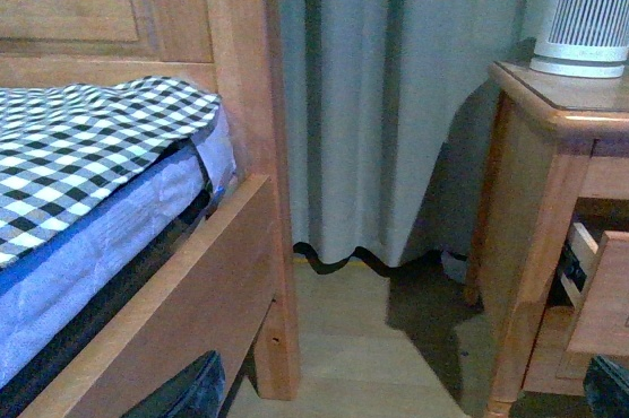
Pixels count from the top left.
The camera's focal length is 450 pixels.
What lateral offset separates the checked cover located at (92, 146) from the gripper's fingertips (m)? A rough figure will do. I'd say 0.20m to the left.
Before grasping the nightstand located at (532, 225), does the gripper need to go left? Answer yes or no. No.
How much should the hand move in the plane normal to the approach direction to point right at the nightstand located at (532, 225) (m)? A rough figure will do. It's 0.18m to the right and 0.13m down in the gripper's frame.
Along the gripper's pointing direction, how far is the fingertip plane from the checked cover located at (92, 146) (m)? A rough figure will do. About 0.25m, forward only.
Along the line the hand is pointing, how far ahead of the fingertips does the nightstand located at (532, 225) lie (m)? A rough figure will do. 0.38m from the fingertips.
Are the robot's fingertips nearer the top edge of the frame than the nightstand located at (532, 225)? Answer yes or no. No.
